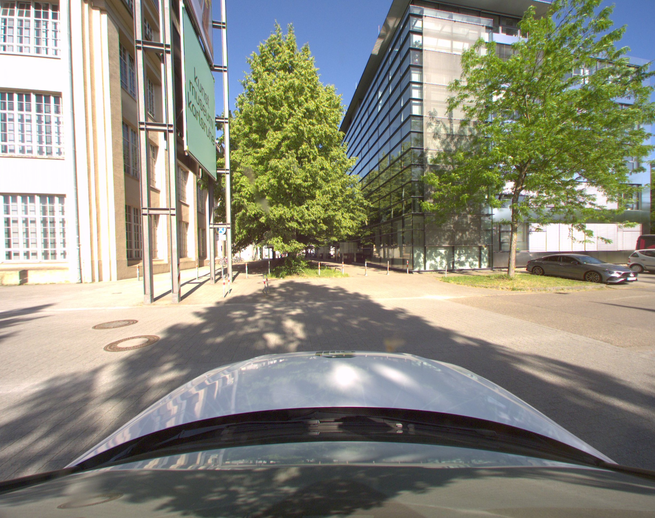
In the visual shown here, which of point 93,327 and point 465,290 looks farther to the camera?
point 465,290

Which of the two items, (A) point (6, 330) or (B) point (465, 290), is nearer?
(A) point (6, 330)

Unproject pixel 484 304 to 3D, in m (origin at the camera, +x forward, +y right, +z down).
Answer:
(7.89, 4.92, 1.50)

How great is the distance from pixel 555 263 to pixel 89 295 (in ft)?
75.2

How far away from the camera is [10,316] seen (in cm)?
661

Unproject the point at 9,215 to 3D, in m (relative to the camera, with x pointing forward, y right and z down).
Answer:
(13.12, -17.25, -2.21)

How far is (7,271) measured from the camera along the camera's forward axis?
40.7 feet

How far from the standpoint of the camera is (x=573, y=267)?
43.6 ft

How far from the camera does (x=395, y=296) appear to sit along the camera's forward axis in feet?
31.6

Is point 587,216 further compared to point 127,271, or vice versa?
point 127,271

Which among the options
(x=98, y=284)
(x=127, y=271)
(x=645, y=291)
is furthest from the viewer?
(x=127, y=271)

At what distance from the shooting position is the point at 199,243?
29.8 m

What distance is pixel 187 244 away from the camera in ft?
83.2

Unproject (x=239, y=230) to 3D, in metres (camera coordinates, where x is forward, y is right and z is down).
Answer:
(15.46, -5.86, -1.67)

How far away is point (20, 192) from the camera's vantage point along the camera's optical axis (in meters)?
12.7

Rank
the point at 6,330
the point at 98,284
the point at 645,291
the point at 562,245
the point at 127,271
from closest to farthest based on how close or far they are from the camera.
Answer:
the point at 6,330 < the point at 645,291 < the point at 98,284 < the point at 127,271 < the point at 562,245

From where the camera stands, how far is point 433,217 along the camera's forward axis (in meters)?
14.8

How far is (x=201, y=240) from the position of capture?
3074 cm

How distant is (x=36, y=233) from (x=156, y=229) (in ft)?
21.3

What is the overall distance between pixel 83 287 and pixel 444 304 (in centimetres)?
1567

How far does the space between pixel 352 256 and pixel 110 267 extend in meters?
25.1

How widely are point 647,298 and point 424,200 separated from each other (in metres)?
9.12

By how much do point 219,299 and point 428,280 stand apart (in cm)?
1029
